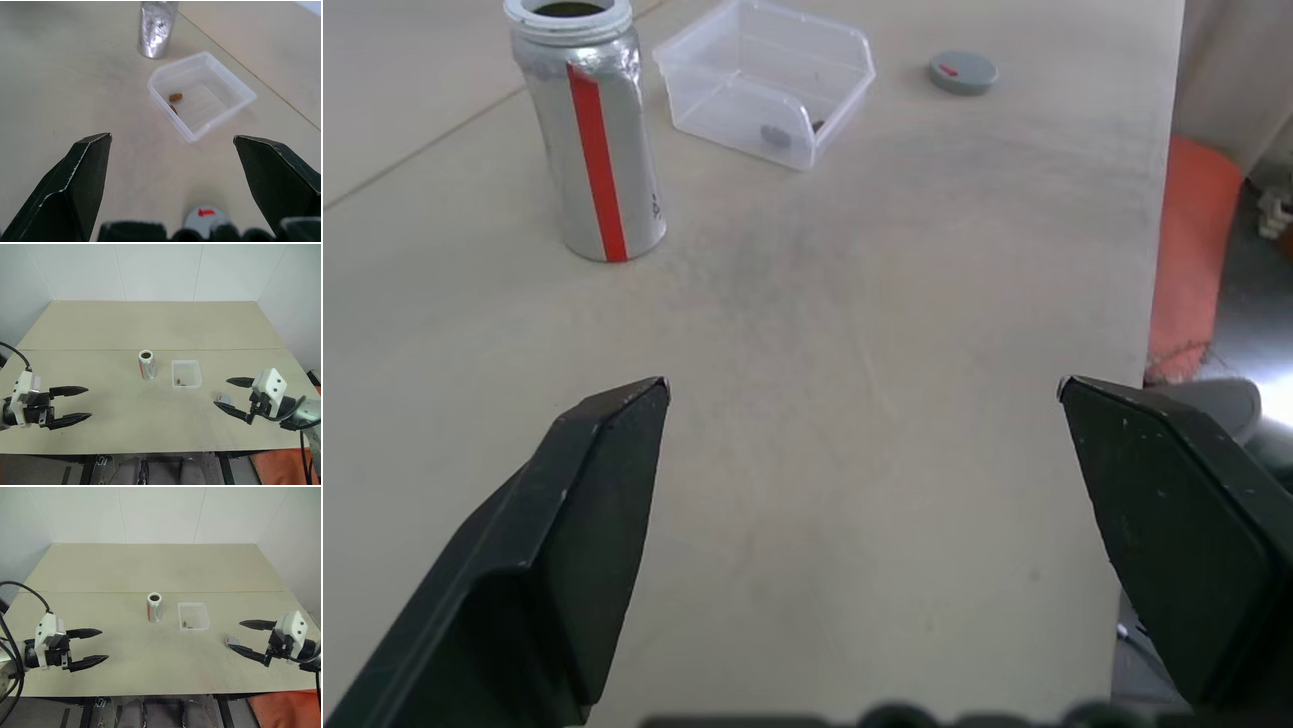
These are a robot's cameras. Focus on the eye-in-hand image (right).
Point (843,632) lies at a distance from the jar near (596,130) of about 0.210 m.
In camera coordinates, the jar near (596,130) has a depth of 0.236 m.
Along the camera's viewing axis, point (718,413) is 0.234 m out.
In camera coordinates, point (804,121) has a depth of 0.318 m.
